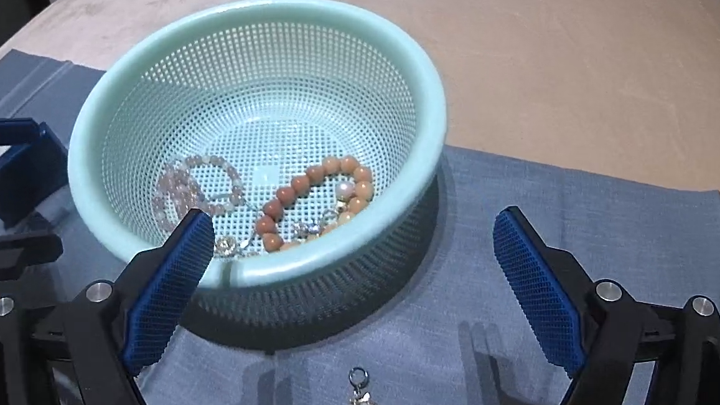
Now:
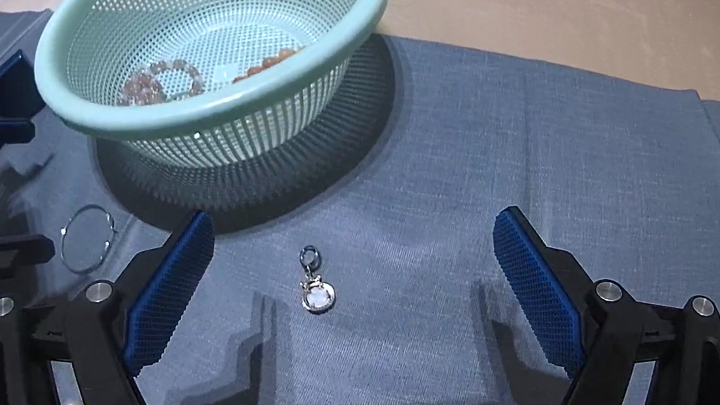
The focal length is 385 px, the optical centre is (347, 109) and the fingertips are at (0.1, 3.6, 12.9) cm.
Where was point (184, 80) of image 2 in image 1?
[222, 179]
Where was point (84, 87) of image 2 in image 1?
[118, 188]
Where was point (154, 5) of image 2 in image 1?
[190, 86]
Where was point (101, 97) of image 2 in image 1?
[136, 198]
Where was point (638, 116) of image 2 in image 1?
[665, 226]
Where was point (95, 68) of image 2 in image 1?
[129, 163]
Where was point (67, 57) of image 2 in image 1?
[101, 156]
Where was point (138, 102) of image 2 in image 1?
[174, 201]
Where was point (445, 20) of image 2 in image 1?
[486, 124]
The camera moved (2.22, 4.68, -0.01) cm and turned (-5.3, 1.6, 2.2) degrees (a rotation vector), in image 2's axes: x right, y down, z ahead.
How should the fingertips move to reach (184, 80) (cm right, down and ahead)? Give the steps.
In image 1: (222, 179)
Lens distortion: too large to triangulate
Depth by eye ≈ 24.3 cm
Right of the camera ≈ -11.0 cm
Down from the camera ≈ -2.0 cm
From the fingertips = (right, down, depth) - fingertips = (-11.0, -2.0, 24.3) - (0.1, 3.6, 12.9) = (-11.1, -5.6, 11.4) cm
Between the fingers? no
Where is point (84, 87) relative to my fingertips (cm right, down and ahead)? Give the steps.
In image 1: (118, 188)
Lens distortion: too large to triangulate
Depth by eye ≈ 18.6 cm
Right of the camera ≈ -15.4 cm
Down from the camera ≈ -1.3 cm
From the fingertips = (right, down, depth) - fingertips = (-15.4, -1.3, 18.6) - (0.1, 3.6, 12.9) = (-15.5, -4.9, 5.7) cm
Between the fingers? no
